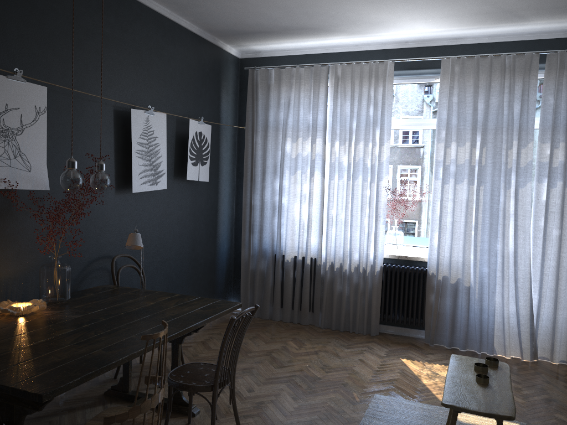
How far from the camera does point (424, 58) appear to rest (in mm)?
4726

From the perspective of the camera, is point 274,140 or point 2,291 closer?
point 2,291

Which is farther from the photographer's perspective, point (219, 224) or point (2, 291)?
point (219, 224)

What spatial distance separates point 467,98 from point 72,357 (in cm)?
403

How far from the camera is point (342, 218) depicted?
5.12 m

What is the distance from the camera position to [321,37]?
493cm

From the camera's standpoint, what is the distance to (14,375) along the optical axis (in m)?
1.91

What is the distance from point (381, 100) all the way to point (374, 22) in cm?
76

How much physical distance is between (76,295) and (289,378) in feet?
5.60

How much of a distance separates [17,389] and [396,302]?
383 centimetres

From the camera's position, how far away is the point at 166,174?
176 inches

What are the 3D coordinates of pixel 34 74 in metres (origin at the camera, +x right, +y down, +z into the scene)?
(-1.57, -0.92, 3.10)

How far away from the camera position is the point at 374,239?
5028 mm

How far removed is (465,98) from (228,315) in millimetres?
3380

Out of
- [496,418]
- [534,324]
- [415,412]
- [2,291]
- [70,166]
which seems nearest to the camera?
[496,418]

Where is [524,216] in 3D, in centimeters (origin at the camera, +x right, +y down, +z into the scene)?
(218, -3, 445)

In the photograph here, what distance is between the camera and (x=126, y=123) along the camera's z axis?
3931 mm

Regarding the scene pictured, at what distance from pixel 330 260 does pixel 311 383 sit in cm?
167

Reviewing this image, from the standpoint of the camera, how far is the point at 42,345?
2.26 metres

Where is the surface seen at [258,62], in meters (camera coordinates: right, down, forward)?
(-0.29, -1.79, 5.57)

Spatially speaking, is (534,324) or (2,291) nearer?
(2,291)

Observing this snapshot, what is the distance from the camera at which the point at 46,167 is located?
3109 mm

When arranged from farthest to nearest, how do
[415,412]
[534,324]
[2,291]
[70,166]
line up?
[534,324] → [415,412] → [2,291] → [70,166]
